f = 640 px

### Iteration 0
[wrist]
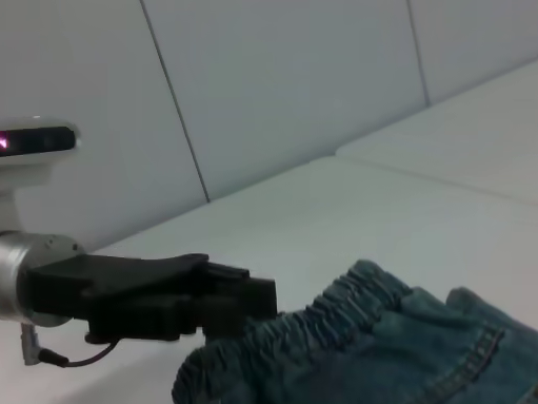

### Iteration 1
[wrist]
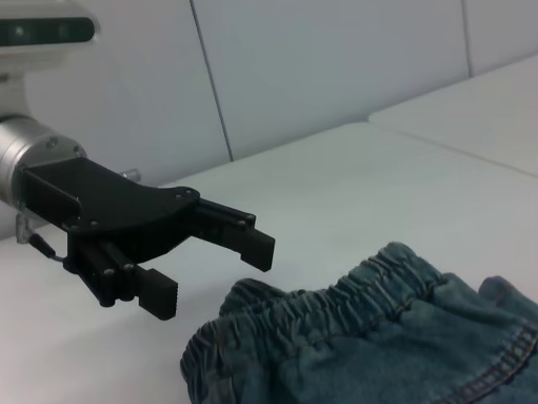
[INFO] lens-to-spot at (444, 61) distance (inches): 36.9
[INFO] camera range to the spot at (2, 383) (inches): 19.5
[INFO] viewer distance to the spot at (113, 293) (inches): 12.6
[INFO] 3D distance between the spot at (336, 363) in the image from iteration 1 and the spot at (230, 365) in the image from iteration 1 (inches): 2.5
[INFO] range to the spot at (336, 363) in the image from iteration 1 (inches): 15.5
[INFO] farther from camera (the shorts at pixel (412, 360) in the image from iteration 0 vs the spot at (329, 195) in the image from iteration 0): spot at (329, 195) in the image from iteration 0
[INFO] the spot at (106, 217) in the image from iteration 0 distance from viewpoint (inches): 33.5
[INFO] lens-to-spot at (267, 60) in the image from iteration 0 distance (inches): 34.9
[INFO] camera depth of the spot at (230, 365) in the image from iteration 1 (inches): 15.3
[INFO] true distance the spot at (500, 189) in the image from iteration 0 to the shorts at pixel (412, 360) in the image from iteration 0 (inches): 12.7
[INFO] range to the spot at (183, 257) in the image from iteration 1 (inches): 24.7
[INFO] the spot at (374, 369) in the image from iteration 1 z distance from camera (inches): 14.8
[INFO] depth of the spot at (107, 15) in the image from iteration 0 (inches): 31.0
